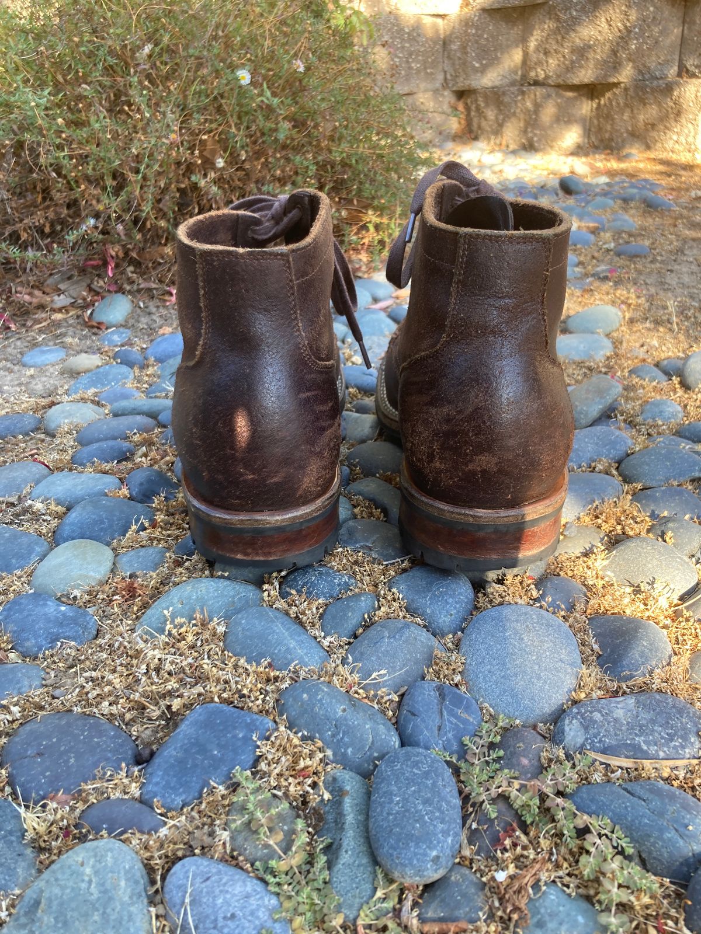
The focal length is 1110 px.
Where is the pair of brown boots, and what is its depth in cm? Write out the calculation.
Pixel: (425, 378)
Endpoints: (176, 390), (560, 367)
Span in pixels = √((560 − 176)² + (390 − 367)²) = 385 px
True span ≈ 18.2 cm
Depth = focal length × true span ÷ span in pixels = 1110 × 18.2 ÷ 385 = 52.5 cm
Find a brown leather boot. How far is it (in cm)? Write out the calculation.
Pixel: (479, 376)
Endpoints: (465, 168), (479, 574)
Span in pixels = √((479 − 465)² + (574 − 168)²) = 406 px
True span ≈ 19.2 cm
Depth = focal length × true span ÷ span in pixels = 1110 × 19.2 ÷ 406 = 52.5 cm
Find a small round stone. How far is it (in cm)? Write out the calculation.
Pixel: (349, 842)
Endpoints: (343, 769), (354, 922)
Span in pixels = √((354 − 343)² + (922 − 769)²) = 153 px
True span ≈ 6.1 cm
Depth = focal length × true span ÷ span in pixels = 1110 × 6.1 ÷ 153 = 44.3 cm
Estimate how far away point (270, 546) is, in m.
0.541
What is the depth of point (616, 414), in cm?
74.1
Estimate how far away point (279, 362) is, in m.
0.515
